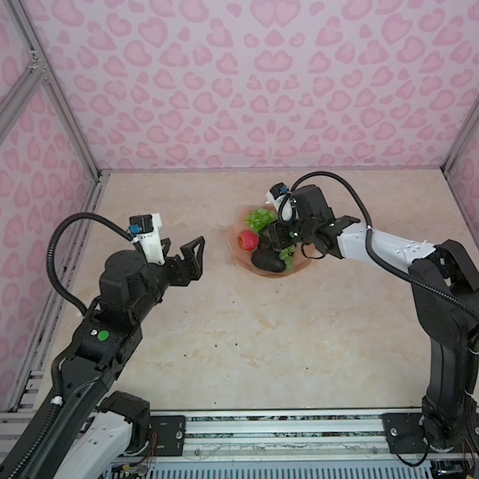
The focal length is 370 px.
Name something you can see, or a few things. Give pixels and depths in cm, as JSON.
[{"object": "aluminium base rail", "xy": [165, 444], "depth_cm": 73.6}]
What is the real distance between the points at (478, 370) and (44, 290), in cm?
101.2
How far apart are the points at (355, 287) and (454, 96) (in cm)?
62.1
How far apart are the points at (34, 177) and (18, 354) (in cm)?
43.7
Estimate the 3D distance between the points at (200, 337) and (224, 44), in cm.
73.1
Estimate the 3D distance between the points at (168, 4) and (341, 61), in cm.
46.1
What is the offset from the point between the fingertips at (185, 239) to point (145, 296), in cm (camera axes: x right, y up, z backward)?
-3.1, -7.0, 17.4
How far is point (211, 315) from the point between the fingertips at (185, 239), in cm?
26.8
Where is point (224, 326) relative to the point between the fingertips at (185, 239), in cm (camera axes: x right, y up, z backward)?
6.8, -22.5, -15.1
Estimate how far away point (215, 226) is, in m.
1.093
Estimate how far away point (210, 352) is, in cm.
86.0
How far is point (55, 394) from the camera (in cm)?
47.3
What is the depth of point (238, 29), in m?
0.923
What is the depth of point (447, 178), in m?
1.262
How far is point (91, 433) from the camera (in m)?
0.594
